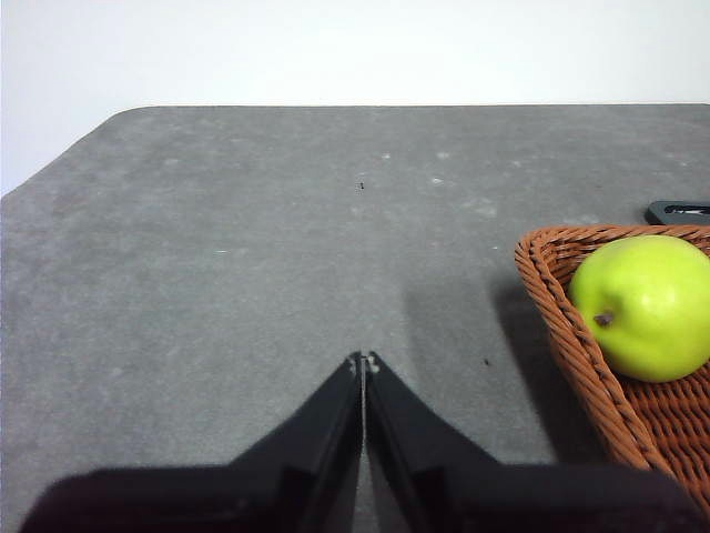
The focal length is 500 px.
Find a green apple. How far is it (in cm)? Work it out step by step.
Pixel: (642, 305)
Edge pixels: (639, 235), (639, 380)
Apparent span = 380 - 235 = 145 px
True span ~ 7.1 cm
Depth = focal length * true span / apparent span = 500 * 7.1 / 145 = 24.5 cm
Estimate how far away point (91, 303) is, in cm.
34.4
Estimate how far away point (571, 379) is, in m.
0.220
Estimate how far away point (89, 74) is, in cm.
68.8
